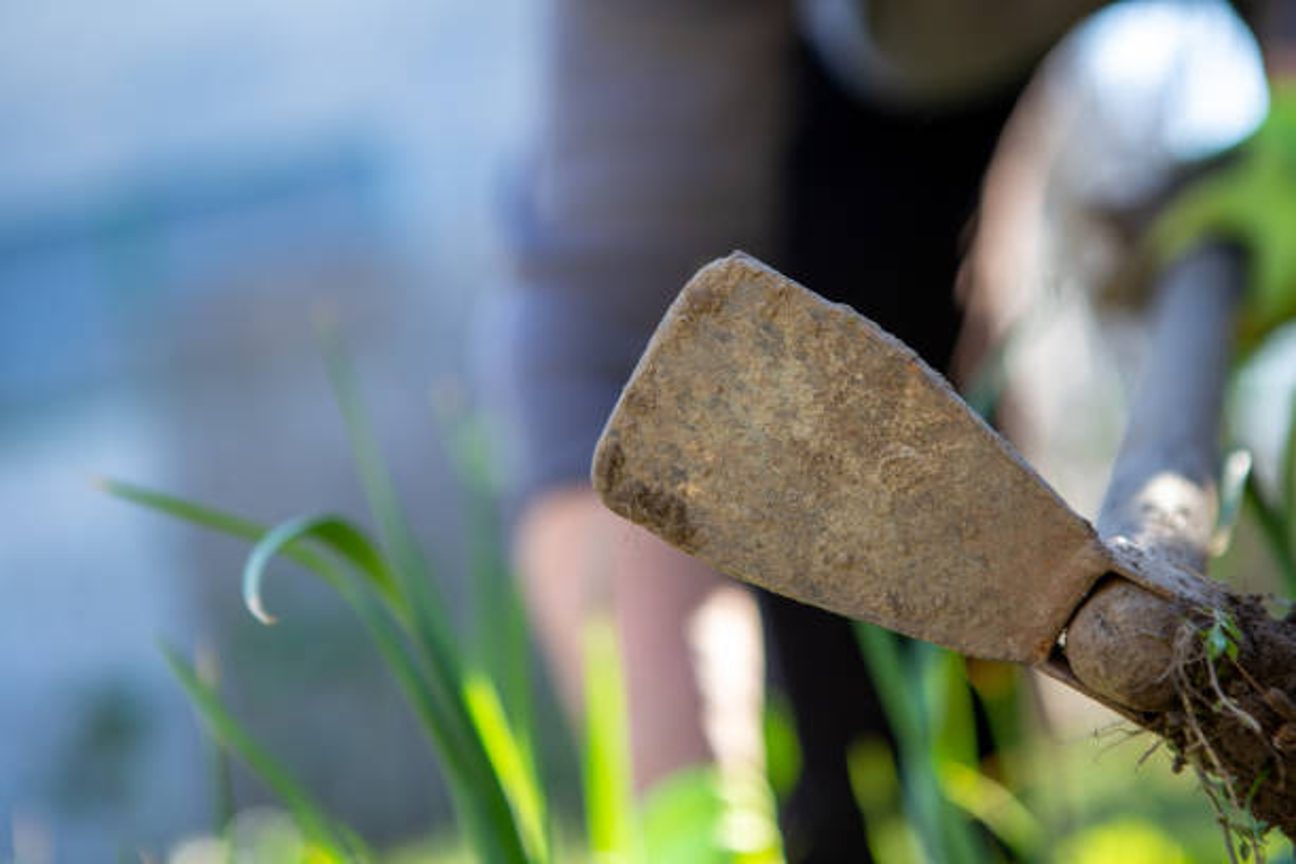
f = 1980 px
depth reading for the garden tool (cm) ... 63.9
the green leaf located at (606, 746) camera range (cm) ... 91.0
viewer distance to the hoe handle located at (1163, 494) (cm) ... 73.0
